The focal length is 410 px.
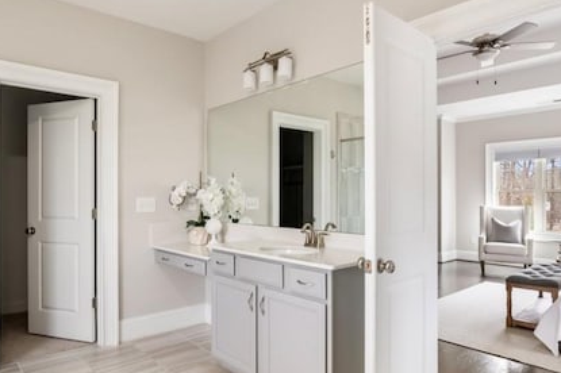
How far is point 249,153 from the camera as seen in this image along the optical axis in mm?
3532

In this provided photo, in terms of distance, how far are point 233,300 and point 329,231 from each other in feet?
2.63

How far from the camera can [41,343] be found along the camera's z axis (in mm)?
3270

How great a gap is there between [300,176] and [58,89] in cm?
199

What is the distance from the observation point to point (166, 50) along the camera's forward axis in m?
3.72

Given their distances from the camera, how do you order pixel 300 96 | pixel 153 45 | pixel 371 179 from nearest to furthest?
pixel 371 179 < pixel 300 96 < pixel 153 45

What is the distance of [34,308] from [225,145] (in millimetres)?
2257

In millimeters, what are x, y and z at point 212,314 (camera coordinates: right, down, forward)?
(-497, 930, 2913)

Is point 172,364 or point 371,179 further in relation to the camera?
point 172,364

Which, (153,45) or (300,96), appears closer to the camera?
(300,96)

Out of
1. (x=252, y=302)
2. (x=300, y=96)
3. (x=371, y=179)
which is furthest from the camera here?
(x=300, y=96)

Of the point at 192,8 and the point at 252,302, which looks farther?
the point at 192,8

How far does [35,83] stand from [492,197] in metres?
7.30

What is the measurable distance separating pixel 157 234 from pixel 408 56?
2582mm

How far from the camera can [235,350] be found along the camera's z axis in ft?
8.79

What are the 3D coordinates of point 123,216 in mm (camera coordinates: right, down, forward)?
(-1351, 263, 3406)

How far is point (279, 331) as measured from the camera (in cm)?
237

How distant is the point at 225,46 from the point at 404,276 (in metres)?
2.72

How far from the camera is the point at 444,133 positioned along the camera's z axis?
7.64 metres

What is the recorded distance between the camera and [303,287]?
7.28ft

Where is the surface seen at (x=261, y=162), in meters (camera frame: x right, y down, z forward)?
(-0.17, -0.19, 3.41)

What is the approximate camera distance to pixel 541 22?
436 cm

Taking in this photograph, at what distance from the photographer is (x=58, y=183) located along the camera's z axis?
11.2 feet
